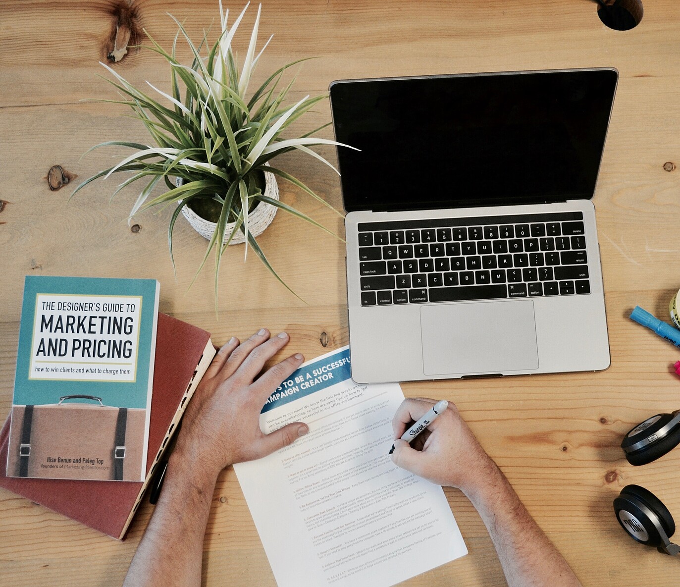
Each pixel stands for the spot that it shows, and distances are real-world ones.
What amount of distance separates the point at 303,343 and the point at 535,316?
370 mm

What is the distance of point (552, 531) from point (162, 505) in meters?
0.58

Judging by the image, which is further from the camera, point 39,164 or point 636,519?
point 39,164

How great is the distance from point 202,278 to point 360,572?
0.52 m

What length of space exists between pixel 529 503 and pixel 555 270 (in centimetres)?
36

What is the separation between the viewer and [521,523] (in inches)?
32.6

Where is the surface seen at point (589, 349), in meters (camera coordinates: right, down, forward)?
(0.38, 0.09, 0.88)

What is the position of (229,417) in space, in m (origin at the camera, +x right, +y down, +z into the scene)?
(-0.17, 0.19, 0.89)

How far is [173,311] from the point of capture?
3.09 ft

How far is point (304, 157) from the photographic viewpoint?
99 centimetres

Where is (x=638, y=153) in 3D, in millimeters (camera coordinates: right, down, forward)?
(506, -237, 970)

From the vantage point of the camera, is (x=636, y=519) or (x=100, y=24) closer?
(x=636, y=519)

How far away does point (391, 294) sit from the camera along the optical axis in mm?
902

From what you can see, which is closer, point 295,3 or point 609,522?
point 609,522

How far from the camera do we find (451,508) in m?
0.86

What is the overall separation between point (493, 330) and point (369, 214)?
0.88 ft

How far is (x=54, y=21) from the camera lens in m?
1.04

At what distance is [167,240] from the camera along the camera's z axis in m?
0.97

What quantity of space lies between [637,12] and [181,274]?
3.02ft

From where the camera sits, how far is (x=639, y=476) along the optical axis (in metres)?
0.86

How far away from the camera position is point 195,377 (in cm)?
91
